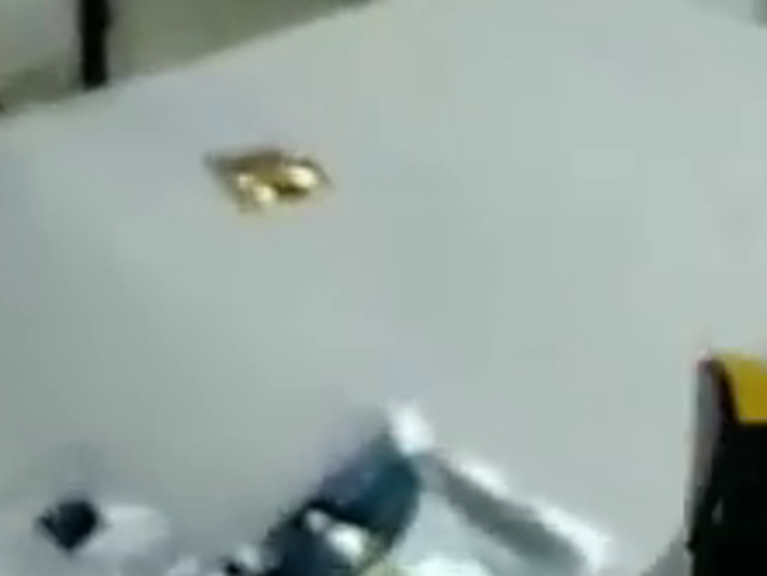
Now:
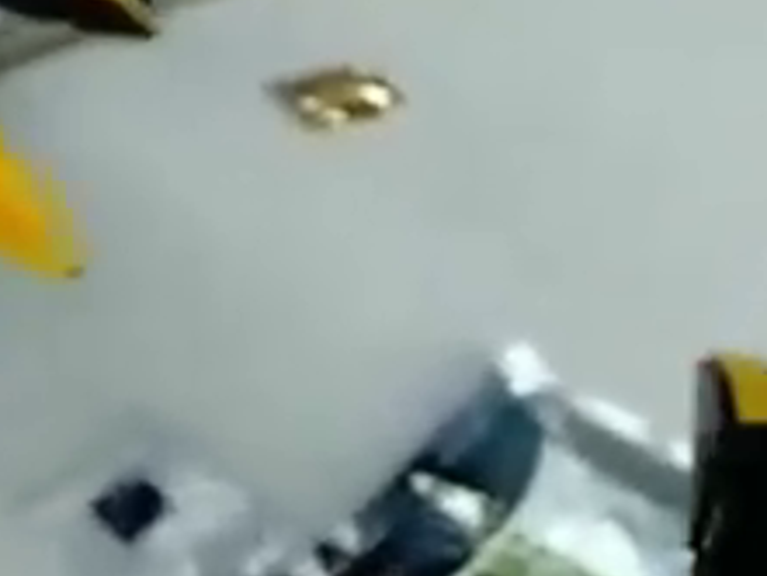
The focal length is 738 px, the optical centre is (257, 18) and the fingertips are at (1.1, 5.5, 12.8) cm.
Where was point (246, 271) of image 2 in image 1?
[179, 329]
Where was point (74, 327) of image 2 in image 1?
[27, 365]
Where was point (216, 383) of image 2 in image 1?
[148, 424]
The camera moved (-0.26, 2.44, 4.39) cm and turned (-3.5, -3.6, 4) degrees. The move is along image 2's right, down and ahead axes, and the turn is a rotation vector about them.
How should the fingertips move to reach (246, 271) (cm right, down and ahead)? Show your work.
Same point in image 1: (179, 329)
Lens distortion: too large to triangulate
Depth ≈ 29.4 cm
Right of the camera ≈ -0.5 cm
Down from the camera ≈ 10.5 cm
Offset = (right, down, depth) - fingertips = (-0.5, 10.5, 29.4) - (1.1, 5.5, 12.8) = (-1.6, 5.0, 16.6) cm
Between the fingers? no
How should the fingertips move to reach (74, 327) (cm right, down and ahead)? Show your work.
Same point in image 1: (27, 365)
Lens distortion: too large to triangulate
Depth ≈ 26.3 cm
Right of the camera ≈ -7.1 cm
Down from the camera ≈ 12.1 cm
Offset = (right, down, depth) - fingertips = (-7.1, 12.1, 26.3) - (1.1, 5.5, 12.8) = (-8.2, 6.6, 13.5) cm
Between the fingers? no
